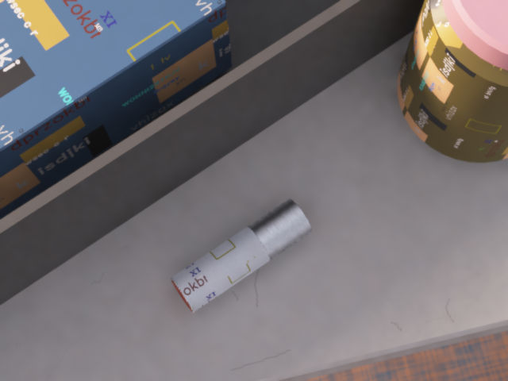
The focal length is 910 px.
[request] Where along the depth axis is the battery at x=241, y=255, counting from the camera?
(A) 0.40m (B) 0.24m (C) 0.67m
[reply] A
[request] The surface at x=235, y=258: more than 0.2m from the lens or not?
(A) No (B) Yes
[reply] B
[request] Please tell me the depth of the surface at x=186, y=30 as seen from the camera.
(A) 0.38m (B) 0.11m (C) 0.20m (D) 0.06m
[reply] A
